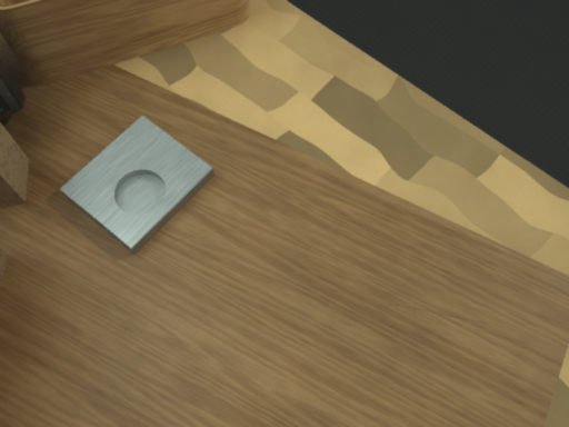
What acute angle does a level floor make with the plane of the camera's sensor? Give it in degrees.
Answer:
25
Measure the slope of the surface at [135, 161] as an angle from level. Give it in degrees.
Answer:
0
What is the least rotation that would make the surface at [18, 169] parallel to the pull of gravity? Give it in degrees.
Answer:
0
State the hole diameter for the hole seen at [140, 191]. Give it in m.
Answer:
0.03
